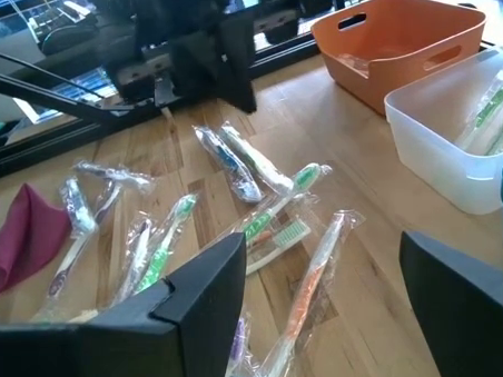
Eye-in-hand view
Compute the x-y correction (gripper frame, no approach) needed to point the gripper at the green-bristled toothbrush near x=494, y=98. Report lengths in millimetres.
Right by 171 millimeters, then up by 12 millimeters
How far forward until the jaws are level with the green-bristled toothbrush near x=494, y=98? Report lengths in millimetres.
Roughly 238 millimeters
